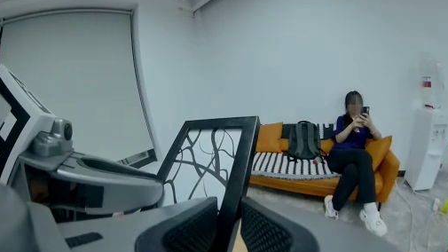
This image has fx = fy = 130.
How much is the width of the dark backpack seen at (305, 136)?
The estimated width of the dark backpack seen at (305, 136) is 1.0 feet.
